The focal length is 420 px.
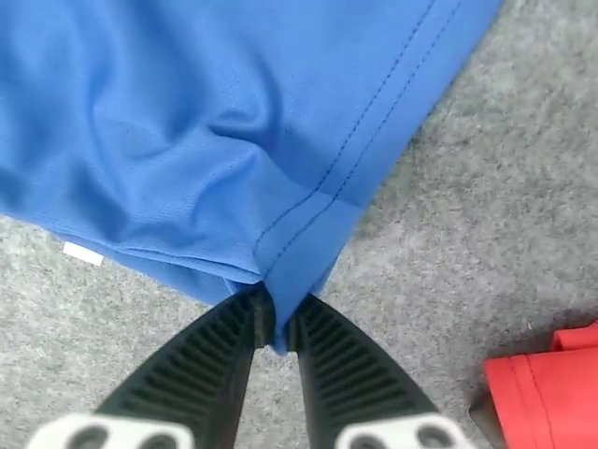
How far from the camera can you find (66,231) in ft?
0.50

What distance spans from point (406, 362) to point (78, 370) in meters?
0.15

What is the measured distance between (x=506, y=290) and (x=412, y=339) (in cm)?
4.5

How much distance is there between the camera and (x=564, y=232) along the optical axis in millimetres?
171

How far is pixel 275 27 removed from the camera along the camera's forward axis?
0.14 meters

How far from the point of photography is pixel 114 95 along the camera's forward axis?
141mm

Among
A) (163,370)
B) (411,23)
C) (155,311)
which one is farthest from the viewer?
(155,311)

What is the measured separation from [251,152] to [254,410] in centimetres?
12.7

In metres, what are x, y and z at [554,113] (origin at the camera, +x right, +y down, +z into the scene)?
(0.090, -0.041, 0.154)

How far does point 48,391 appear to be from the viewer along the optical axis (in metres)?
0.20

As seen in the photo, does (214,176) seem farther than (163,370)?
Yes

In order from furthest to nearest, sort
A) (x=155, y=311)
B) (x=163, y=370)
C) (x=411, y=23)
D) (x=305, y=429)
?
(x=305, y=429), (x=155, y=311), (x=411, y=23), (x=163, y=370)

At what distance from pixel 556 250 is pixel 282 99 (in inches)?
4.98

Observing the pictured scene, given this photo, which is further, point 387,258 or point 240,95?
point 387,258

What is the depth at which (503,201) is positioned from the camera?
6.52 inches

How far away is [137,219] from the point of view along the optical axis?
151 millimetres

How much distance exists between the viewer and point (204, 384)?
0.291 ft

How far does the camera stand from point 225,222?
0.15 meters

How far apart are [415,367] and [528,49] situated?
13.7cm

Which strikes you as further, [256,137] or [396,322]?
[396,322]

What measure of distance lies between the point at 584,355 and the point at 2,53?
0.23 meters

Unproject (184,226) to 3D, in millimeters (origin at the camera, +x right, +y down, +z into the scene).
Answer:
(-44, 1, 150)

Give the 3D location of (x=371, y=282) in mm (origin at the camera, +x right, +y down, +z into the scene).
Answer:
(27, 24, 178)
